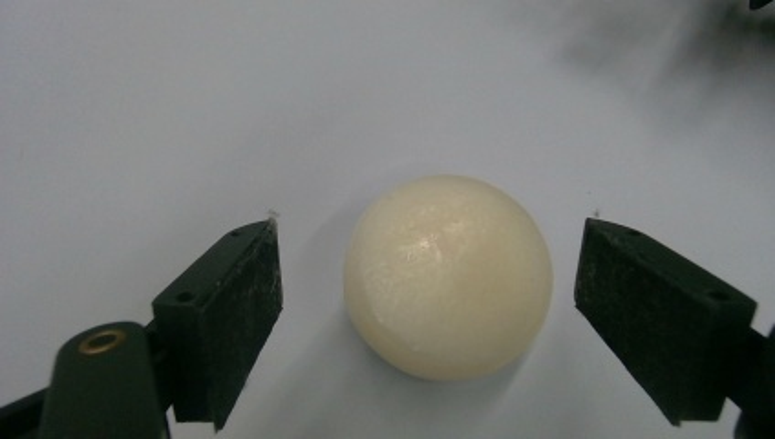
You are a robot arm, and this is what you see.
[request] Looking at the cream ball, how wide is it? Report lengths in cm. Answer in JSON.
[reply] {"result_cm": 6.5}
[request] depth from camera for the cream ball
Report lengths in cm. Answer in JSON.
[reply] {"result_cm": 11.8}
